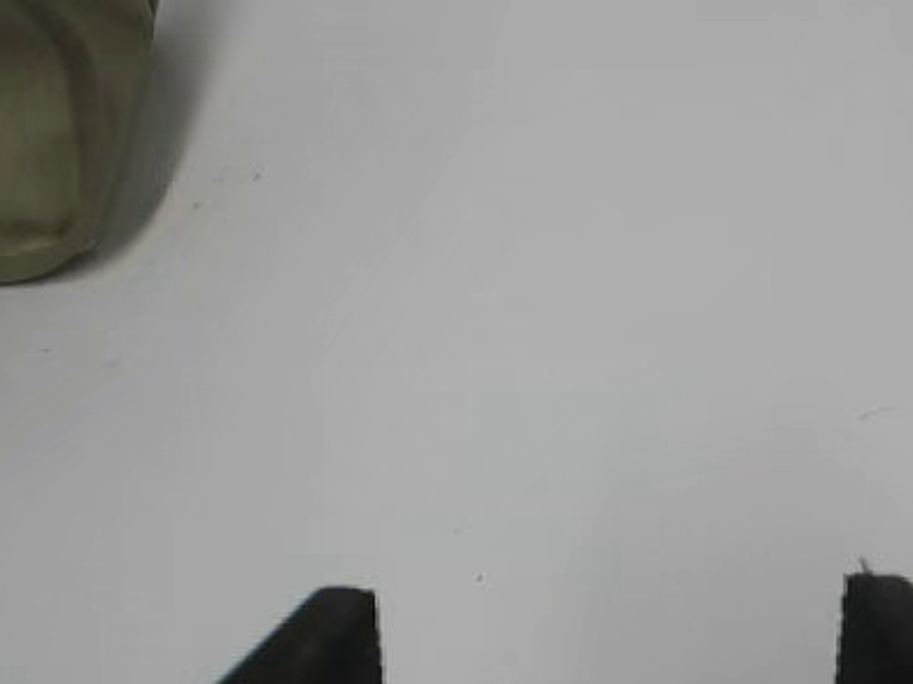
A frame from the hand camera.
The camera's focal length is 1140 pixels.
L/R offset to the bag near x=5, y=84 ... 7.6 in left.
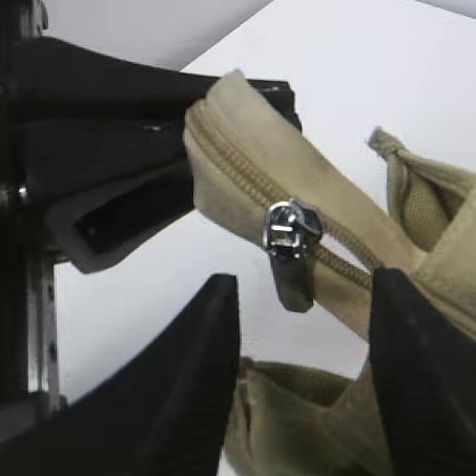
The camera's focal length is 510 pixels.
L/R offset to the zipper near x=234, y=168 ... 0.7 in left.
